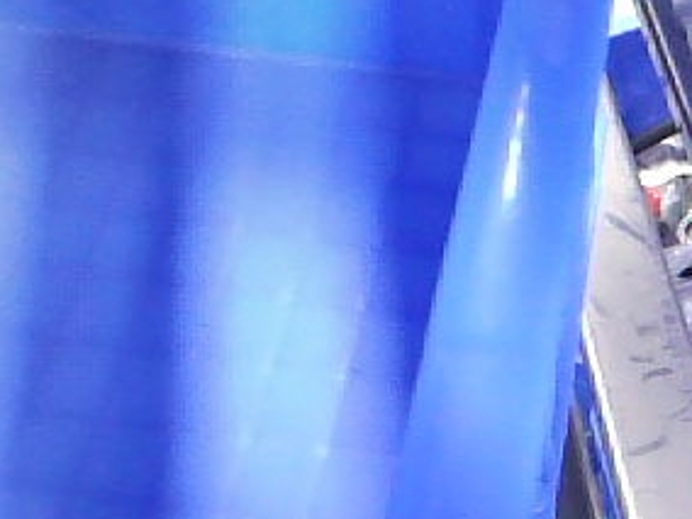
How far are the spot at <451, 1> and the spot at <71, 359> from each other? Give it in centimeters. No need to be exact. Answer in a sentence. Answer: Measured in 3D, the distance from the spot at <451, 1> to the spot at <71, 359> is 15 cm.
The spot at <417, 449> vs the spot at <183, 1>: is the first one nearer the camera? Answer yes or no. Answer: yes
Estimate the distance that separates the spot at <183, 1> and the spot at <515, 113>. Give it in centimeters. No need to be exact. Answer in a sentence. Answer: Measured in 3D, the distance from the spot at <183, 1> to the spot at <515, 113> is 23 cm.
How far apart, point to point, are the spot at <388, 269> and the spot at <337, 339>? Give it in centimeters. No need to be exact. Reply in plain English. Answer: Straight-line distance, the spot at <388, 269> to the spot at <337, 339>: 3 cm.
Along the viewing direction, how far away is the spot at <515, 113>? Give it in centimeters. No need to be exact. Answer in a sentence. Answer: Seen from the camera, the spot at <515, 113> lies at a depth of 16 cm.
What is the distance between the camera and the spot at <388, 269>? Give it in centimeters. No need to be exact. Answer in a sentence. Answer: The camera is separated from the spot at <388, 269> by 34 cm.
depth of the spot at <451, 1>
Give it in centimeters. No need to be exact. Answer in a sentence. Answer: The camera sees the spot at <451, 1> at a depth of 35 cm.
